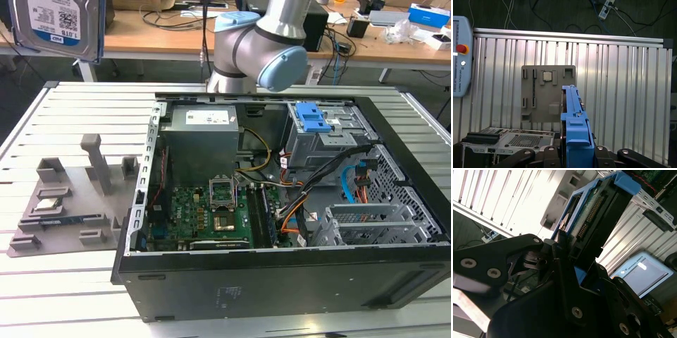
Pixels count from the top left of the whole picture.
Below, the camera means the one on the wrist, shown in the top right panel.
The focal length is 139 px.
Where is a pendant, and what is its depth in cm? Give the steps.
Pixel: (461, 56)
Opposite edges: (463, 16), (463, 96)
Apparent span = 96 - 16 = 80 px
True span ≈ 29.3 cm
Depth = focal length × true span / apparent span = 139 × 29.3 / 80 = 50.9 cm
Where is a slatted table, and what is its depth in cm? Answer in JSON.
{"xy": [621, 88], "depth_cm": 54.3}
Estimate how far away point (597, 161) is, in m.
0.095
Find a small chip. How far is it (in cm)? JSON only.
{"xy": [547, 75], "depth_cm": 52.3}
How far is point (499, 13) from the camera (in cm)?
140.9
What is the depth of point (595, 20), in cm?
140.4
